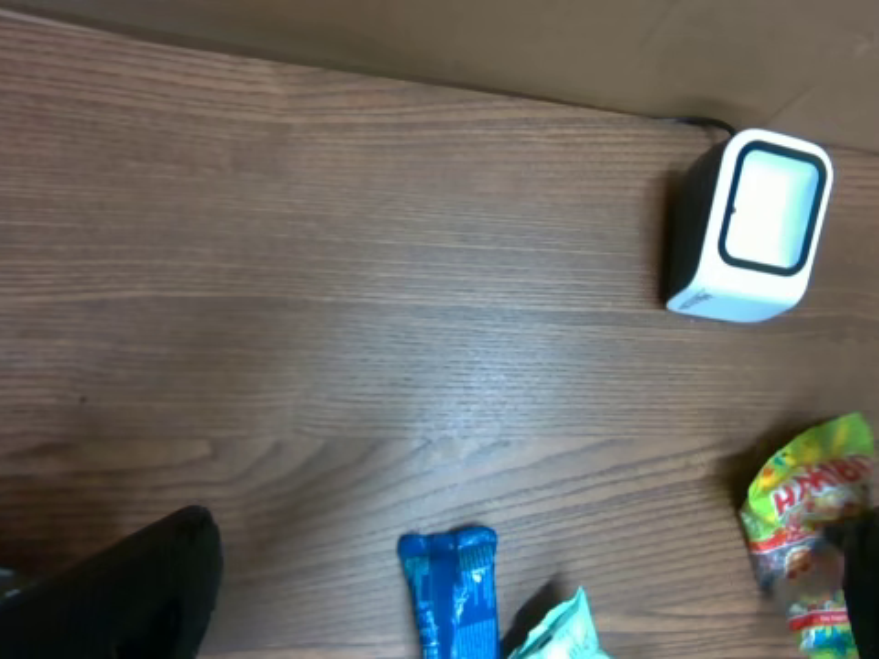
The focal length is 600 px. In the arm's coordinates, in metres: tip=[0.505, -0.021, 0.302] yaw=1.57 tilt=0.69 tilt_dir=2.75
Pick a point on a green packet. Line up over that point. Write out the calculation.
Green packet: at (572, 628)
Going straight down, the gripper lands at: (381, 462)
Offset right in the image ≈ 0.116 m
Offset up in the image ≈ -0.101 m
Image right, in the arm's axes = (cos(yaw), sin(yaw)) = (cos(1.57), sin(1.57)) = (0.001, 1.000)
Image up, in the arm's axes = (-sin(yaw), cos(yaw)) = (-1.000, 0.001)
Move = offset right × image right + offset up × image up = 0.116 × (0.001, 1.000) + (-0.101) × (-1.000, 0.001) = (0.101, 0.116) m
Goal = tip + move = (0.505, -0.021) + (0.101, 0.116) = (0.606, 0.095) m
Length of the move = √(0.101² + 0.116²) = 0.154 m
Already lined up (within 0.02 m)? 0.154 ≥ 0.02, so no
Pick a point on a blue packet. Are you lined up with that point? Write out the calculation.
Blue packet: at (445, 559)
Going straight down, the gripper lands at: (381, 462)
Offset right in the image ≈ 0.040 m
Offset up in the image ≈ -0.059 m
Image right, in the arm's axes = (cos(yaw), sin(yaw)) = (cos(1.57), sin(1.57)) = (0.001, 1.000)
Image up, in the arm's axes = (-sin(yaw), cos(yaw)) = (-1.000, 0.001)
Move = offset right × image right + offset up × image up = 0.040 × (0.001, 1.000) + (-0.059) × (-1.000, 0.001) = (0.059, 0.040) m
Goal = tip + move = (0.505, -0.021) + (0.059, 0.040) = (0.564, 0.019) m
Length of the move = √(0.059² + 0.040²) = 0.071 m
Lined up (within 0.02 m)? 0.071 ≥ 0.02, so no
